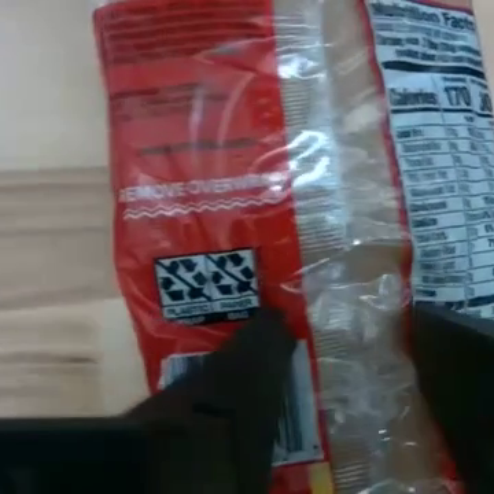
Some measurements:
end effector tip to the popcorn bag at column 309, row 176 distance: 41 mm
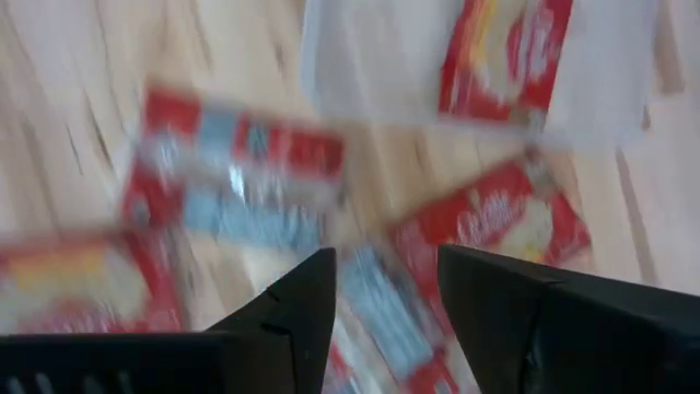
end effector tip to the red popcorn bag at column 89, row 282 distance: 278 mm
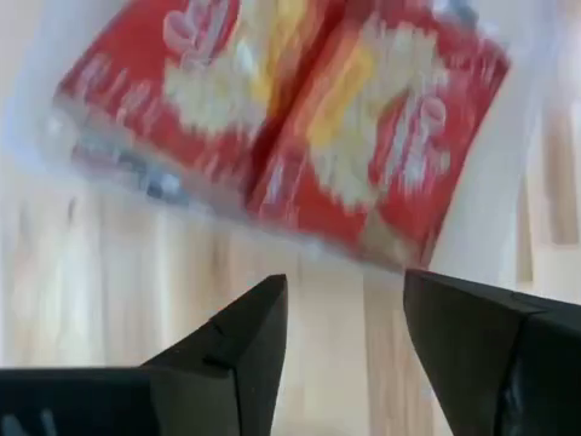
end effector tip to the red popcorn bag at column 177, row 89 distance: 141 mm
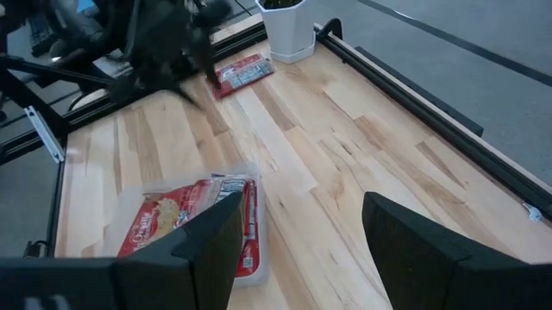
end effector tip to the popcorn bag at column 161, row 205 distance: 403 mm
